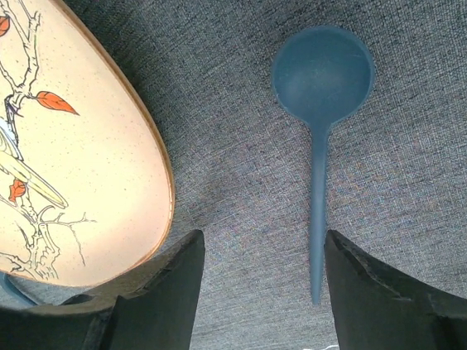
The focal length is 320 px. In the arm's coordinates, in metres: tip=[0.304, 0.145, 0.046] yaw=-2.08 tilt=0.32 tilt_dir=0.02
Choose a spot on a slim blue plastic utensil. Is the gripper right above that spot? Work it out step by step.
Slim blue plastic utensil: at (323, 66)
Where the gripper would land: (274, 191)
Offset right in the picture ≈ 0.020 m
Offset up in the picture ≈ 0.069 m
Picture right, in the arm's axes = (cos(yaw), sin(yaw)) = (cos(-2.08), sin(-2.08)) = (-0.487, -0.873)
Picture up, in the arm's axes = (-sin(yaw), cos(yaw)) = (0.873, -0.487)
Move = offset right × picture right + offset up × picture up = 0.020 × (-0.487, -0.873) + 0.069 × (0.873, -0.487) = (0.050, -0.051) m
Goal = tip + move = (0.304, 0.145) + (0.050, -0.051) = (0.354, 0.094) m
Distance to move = √(0.050² + (-0.051)²) = 0.071 m
Lined up (within 0.02 m)? 0.071 ≥ 0.02, so no
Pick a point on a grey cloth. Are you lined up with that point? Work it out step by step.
Grey cloth: at (422, 194)
Where the gripper would land: (274, 191)
Offset right in the picture ≈ 0.078 m
Offset up in the picture ≈ 0.007 m
Picture right, in the arm's axes = (cos(yaw), sin(yaw)) = (cos(-2.08), sin(-2.08)) = (-0.487, -0.873)
Picture up, in the arm's axes = (-sin(yaw), cos(yaw)) = (0.873, -0.487)
Move = offset right × picture right + offset up × picture up = 0.078 × (-0.487, -0.873) + 0.007 × (0.873, -0.487) = (-0.032, -0.072) m
Goal = tip + move = (0.304, 0.145) + (-0.032, -0.072) = (0.272, 0.073) m
Distance to move = √((-0.032)² + (-0.072)²) = 0.079 m
Lined up (within 0.02 m)? 0.079 ≥ 0.02, so no
